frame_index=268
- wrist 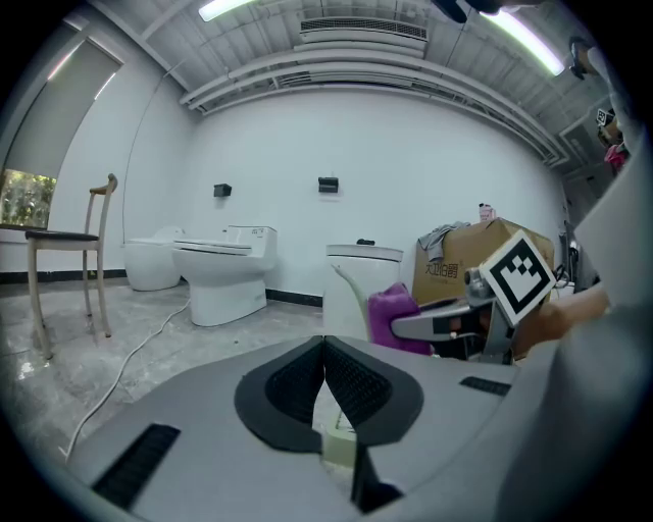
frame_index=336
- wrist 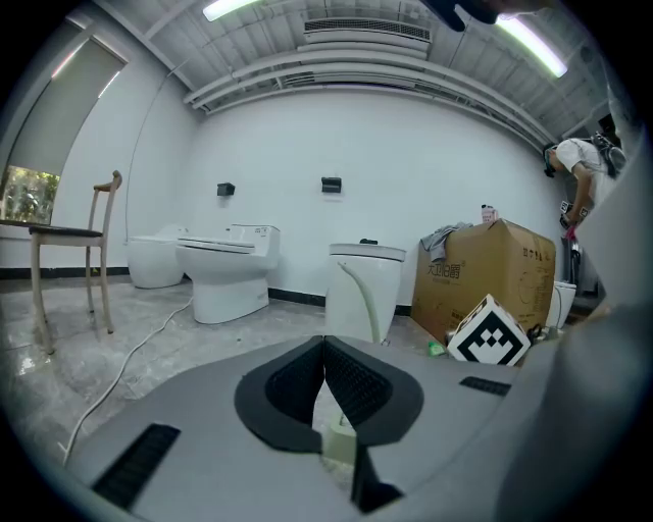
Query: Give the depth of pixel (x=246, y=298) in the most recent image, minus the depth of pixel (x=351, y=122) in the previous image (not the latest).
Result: -0.33 m.
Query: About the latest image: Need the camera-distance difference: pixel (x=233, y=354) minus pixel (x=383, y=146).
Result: About -0.73 m.
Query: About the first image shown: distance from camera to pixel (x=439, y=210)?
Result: About 1.17 m.
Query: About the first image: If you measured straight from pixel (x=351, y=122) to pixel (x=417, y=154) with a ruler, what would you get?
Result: About 0.75 m.
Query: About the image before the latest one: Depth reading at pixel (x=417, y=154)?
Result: About 1.18 m.
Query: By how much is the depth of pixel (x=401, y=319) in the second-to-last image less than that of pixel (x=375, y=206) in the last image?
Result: 1.07 m.
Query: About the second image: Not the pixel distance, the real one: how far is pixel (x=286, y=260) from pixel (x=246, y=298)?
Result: About 0.53 m.
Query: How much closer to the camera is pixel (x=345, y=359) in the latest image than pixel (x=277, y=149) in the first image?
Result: 1.28 m.
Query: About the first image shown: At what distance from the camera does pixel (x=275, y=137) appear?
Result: About 1.36 m.
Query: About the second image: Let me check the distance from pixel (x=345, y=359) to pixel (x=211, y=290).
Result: About 0.86 m.
